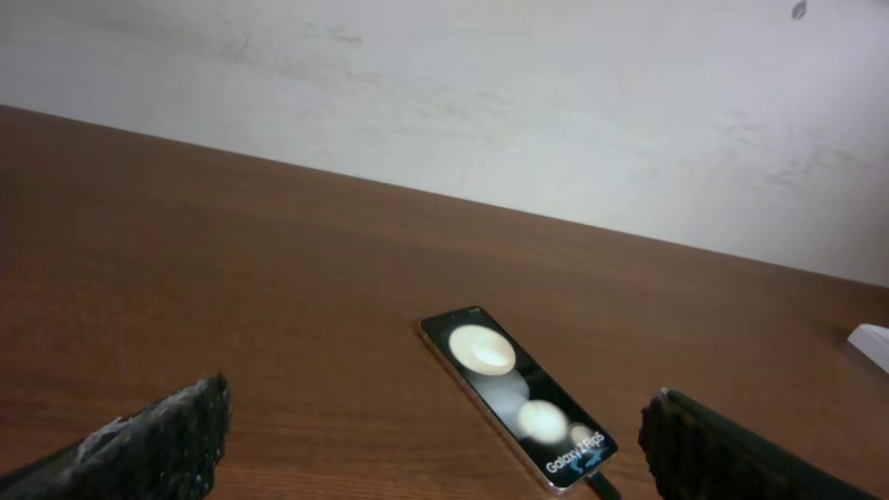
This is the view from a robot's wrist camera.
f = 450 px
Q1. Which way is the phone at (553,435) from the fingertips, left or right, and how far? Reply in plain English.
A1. To be in line with the phone at (553,435), the fingertips should slide 7.5 centimeters right.

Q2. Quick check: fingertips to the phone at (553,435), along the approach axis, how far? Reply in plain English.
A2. Projected onto the approach axis, the distance from the fingertips to the phone at (553,435) comes to 15.0 centimeters.

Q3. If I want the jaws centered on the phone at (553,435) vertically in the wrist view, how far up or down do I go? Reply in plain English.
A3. The vertical component of the phone at (553,435)'s offset from the gripper axis, in the wrist image, is 17.7 centimeters down.

